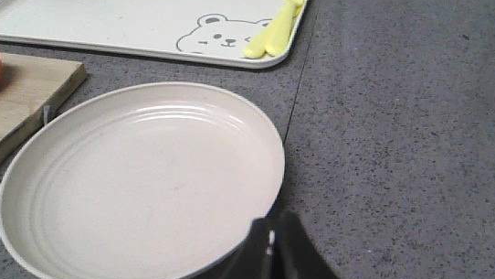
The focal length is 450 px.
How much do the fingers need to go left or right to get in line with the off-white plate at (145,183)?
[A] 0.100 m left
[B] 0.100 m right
A
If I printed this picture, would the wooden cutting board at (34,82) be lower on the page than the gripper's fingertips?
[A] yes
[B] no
B
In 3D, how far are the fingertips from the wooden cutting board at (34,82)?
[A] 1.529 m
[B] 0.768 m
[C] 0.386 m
C
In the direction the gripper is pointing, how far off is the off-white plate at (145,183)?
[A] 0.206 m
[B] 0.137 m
A
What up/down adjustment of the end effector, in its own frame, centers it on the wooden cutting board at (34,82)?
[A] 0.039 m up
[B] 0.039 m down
B
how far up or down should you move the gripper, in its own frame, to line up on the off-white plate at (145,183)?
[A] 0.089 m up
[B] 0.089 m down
B
